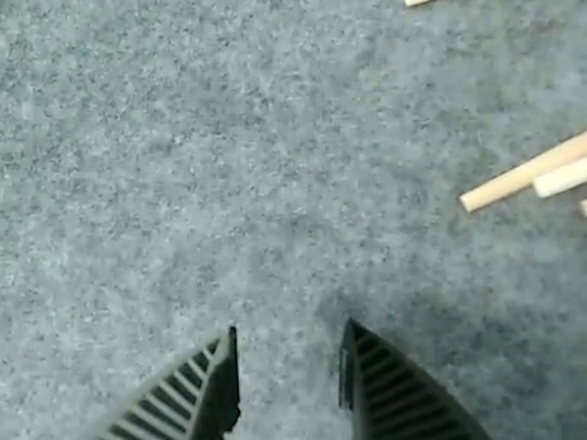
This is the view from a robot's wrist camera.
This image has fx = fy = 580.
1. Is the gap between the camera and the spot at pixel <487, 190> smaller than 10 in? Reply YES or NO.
YES.
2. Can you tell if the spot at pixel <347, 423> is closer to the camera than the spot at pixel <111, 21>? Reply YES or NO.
YES.
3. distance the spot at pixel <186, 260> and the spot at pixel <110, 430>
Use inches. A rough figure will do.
3 in.
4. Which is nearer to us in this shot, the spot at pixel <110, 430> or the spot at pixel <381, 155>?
The spot at pixel <110, 430>.
